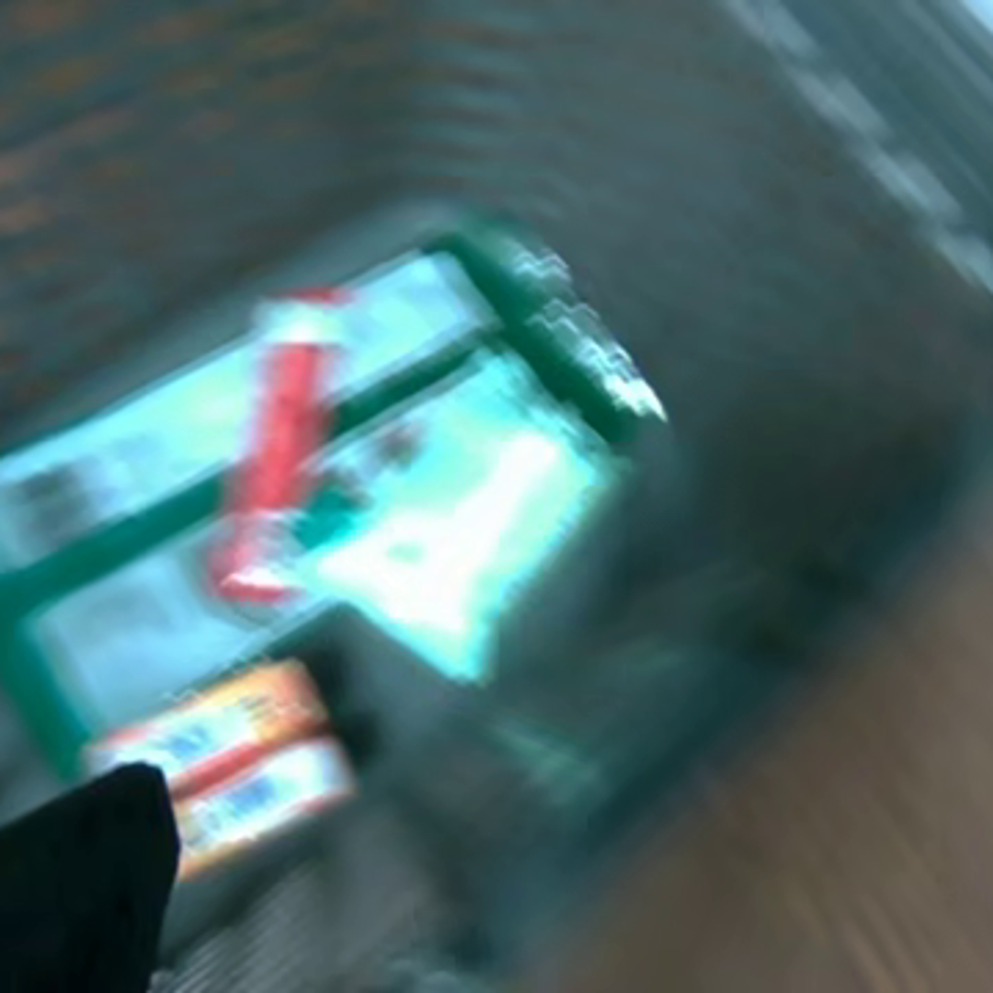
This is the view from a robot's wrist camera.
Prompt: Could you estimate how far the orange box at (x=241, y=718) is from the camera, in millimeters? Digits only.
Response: 340

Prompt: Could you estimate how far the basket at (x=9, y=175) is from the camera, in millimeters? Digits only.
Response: 292

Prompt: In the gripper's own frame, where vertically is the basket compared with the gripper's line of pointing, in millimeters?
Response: up 39

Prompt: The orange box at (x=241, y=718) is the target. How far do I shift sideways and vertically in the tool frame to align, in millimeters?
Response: left 135 and down 153

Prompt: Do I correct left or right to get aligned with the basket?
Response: left

